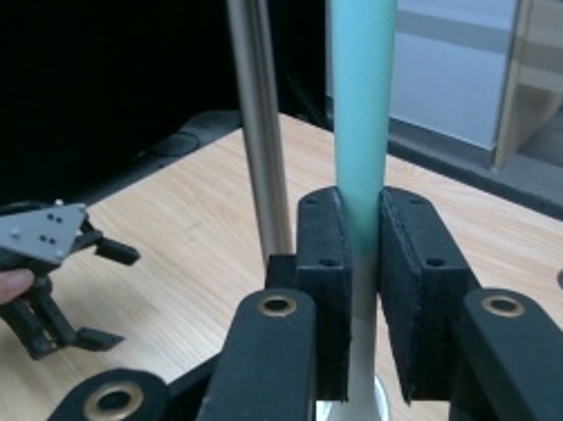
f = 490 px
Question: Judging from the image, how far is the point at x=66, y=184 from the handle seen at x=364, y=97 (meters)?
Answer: Just about 1.66 metres.

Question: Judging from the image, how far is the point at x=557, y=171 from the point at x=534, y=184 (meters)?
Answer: Just about 0.13 metres.

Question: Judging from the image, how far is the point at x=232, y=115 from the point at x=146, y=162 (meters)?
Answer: Just about 0.41 metres.

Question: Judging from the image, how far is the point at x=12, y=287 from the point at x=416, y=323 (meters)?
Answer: Just about 0.41 metres.

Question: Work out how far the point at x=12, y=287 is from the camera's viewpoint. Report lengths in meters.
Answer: The depth is 0.41 metres.

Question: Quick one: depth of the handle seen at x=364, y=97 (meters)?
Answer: About 0.08 metres.

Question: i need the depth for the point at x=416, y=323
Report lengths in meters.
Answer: 0.08 metres, roughly.

